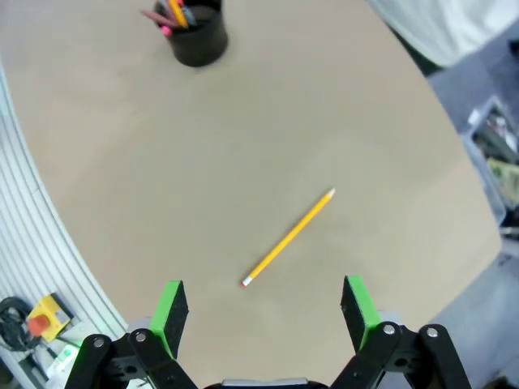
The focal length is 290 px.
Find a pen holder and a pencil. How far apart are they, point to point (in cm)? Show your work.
Pen holder: pixel (199, 44), depth ≈ 31.9 cm
Pencil: pixel (327, 198), depth ≈ 39.1 cm
Difference in the image plane ≈ 24.9 cm
Depth difference = 39.1 - 31.9 = 7.2 cm
Straight-line distance = √(difference in the image plane² + depth difference²) = √(24.9² + 7.2²) = 25.9 cm
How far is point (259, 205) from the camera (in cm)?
39.4
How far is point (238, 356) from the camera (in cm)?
40.5
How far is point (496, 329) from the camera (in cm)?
139.4
